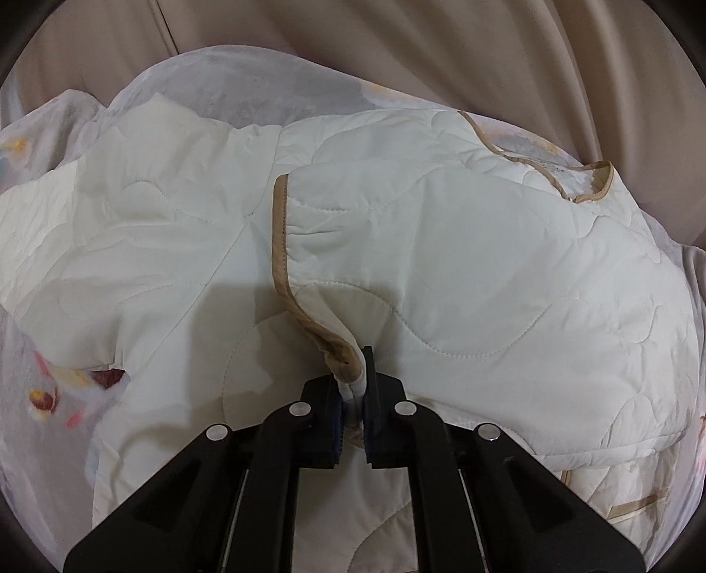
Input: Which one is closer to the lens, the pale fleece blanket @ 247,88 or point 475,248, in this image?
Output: point 475,248
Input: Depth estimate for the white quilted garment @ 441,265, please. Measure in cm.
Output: 13.8
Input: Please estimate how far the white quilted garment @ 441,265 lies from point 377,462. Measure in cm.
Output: 10.2
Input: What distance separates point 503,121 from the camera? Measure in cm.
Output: 24.1
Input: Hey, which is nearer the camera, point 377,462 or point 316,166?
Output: point 377,462
